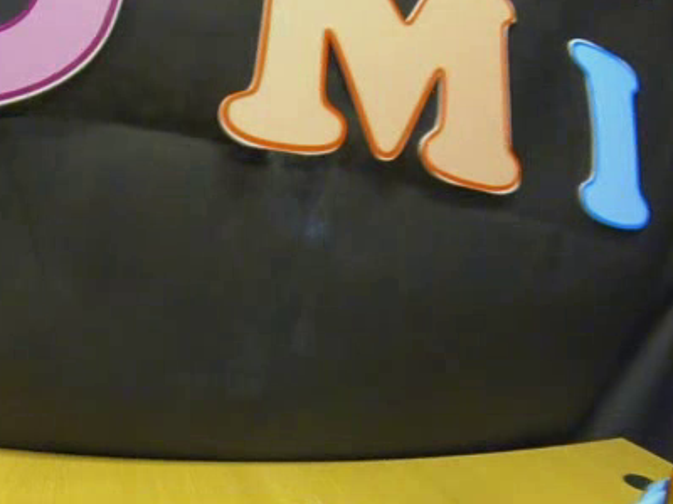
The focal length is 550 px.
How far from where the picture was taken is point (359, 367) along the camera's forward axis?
495 mm

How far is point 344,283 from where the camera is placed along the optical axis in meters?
0.48

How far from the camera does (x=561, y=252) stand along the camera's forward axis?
59.0 centimetres

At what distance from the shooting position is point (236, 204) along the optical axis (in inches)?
16.84

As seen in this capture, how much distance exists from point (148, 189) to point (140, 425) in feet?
0.75

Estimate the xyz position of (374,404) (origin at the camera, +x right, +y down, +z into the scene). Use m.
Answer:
(0.042, 0.165, 0.508)

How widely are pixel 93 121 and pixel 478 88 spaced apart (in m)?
0.37

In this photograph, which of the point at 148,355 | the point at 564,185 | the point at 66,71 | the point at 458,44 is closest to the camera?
the point at 66,71

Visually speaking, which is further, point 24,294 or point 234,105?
point 234,105

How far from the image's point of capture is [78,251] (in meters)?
0.38

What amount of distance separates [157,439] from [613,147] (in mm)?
654

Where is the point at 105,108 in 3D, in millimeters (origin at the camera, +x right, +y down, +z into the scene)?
(-168, -132, 375)

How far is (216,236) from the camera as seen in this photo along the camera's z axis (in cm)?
42.4

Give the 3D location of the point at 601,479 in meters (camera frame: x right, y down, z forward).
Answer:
(0.336, 0.277, 0.534)

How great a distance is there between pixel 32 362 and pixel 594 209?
633mm

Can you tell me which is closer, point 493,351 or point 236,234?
point 236,234

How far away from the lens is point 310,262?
18.14 inches

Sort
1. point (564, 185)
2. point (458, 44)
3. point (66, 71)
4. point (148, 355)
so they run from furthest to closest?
point (564, 185), point (458, 44), point (148, 355), point (66, 71)

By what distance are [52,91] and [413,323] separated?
0.39 meters

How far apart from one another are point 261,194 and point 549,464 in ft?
1.56

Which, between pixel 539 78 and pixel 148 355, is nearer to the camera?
pixel 148 355

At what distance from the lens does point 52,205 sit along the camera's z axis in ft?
1.20

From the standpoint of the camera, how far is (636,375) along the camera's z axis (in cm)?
69.4
